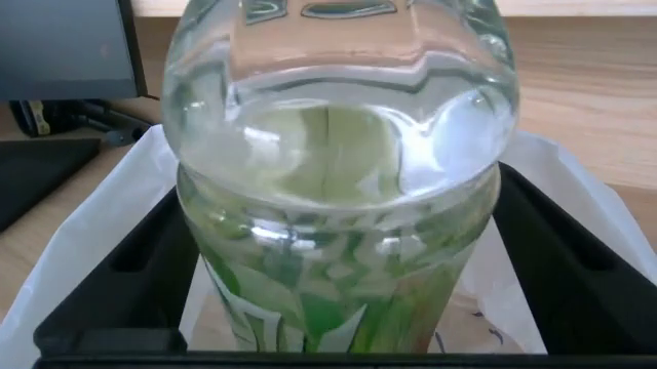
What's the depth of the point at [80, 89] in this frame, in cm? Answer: 28.1 centimeters.
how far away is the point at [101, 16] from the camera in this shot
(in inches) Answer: 10.3 inches.
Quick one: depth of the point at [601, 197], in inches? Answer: 4.8 inches.
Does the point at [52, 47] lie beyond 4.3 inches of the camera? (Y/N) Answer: Y.
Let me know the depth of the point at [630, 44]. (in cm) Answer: 27.0 centimeters.
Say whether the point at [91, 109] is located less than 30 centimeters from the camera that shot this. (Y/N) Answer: N.
